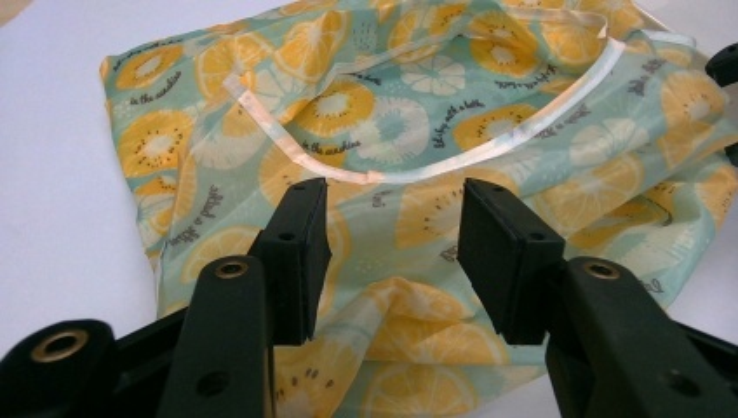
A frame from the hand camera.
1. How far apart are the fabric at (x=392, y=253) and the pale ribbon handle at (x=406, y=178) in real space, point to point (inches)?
Just about 1.2 in.
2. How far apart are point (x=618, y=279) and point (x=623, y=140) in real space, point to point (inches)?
Just about 3.9 in.
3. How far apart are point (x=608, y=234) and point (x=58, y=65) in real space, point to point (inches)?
Just about 14.0 in.
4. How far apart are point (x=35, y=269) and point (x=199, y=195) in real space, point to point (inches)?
Just about 4.3 in.
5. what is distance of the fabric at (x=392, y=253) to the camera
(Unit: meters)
Maybe 0.143 m.
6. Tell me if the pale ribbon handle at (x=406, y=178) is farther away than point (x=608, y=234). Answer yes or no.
no
